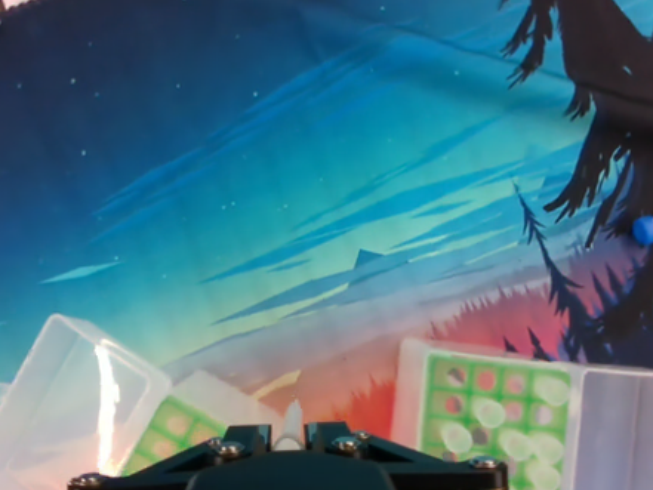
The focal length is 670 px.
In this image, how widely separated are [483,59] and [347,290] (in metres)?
0.22

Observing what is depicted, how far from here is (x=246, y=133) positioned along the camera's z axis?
0.54 metres

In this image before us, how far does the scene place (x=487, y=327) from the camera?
0.55 meters

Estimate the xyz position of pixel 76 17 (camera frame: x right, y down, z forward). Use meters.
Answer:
(-0.204, -0.186, 0.542)

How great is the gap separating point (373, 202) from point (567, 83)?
0.18 meters

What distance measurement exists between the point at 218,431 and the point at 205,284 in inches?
6.34

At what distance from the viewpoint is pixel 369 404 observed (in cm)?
54.2

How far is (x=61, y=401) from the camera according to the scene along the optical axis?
1.739ft

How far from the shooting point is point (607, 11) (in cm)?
55.9

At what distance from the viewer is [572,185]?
1.813ft

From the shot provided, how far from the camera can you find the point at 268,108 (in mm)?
546

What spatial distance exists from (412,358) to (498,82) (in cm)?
23.4

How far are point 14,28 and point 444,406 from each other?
44.6 centimetres

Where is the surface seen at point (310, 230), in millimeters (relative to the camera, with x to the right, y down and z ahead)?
(-13, -12, 544)

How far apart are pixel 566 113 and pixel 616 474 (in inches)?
10.97

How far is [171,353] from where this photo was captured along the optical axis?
1.760 feet

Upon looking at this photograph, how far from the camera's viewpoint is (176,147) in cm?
54.2

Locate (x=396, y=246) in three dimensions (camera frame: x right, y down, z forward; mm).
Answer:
(57, 1, 546)
